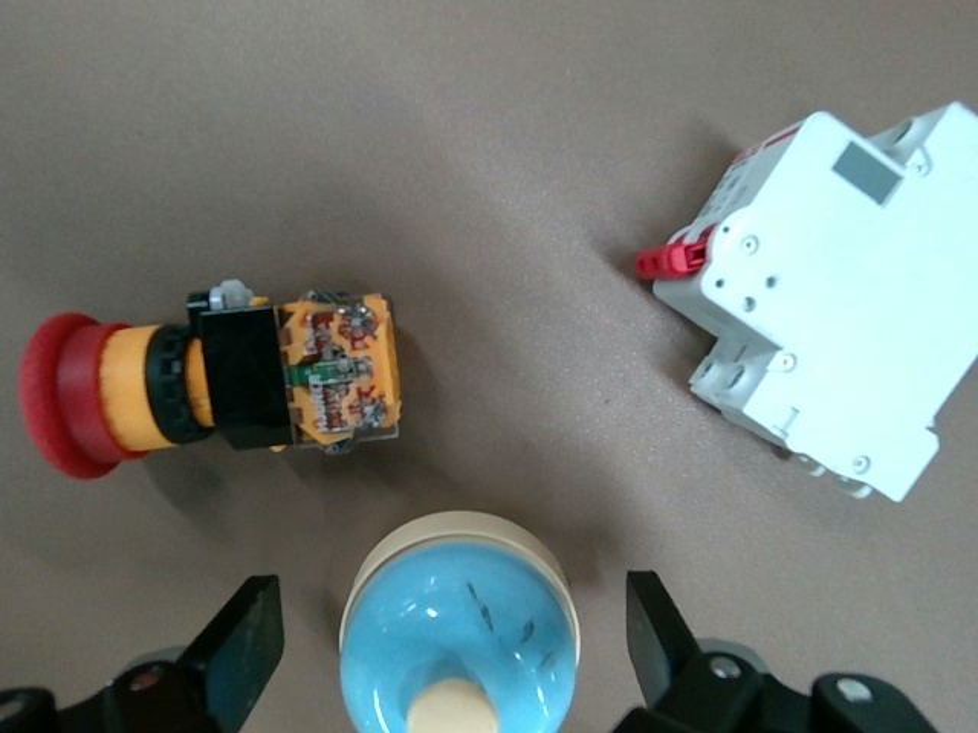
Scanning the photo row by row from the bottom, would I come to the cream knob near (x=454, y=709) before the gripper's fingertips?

Yes.

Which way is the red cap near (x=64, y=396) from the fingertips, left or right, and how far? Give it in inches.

Centering the tool tip on the red cap near (x=64, y=396) calls for a sideways translation of 3.1 in left.

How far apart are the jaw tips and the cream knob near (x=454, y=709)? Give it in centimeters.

Straight-line range from the fingertips to the cream knob near (x=454, y=709): 4.0 cm.

